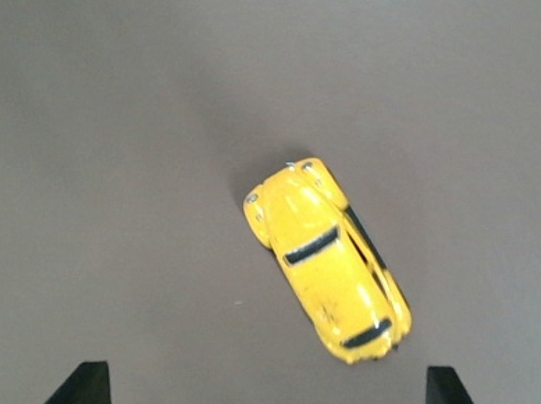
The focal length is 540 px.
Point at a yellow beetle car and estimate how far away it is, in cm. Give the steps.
Pixel: (299, 214)
Opposite edges: (273, 173), (386, 352)
Size in the image = sqrt((386 - 273)^2 + (352 - 173)^2) = 212 px
Actual size: about 9.9 cm
Distance = focal length * actual size / size in the image = 540 * 9.9 / 212 = 25.2 cm
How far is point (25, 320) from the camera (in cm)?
29.0
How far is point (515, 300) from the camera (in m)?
0.27
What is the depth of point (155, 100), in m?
0.28
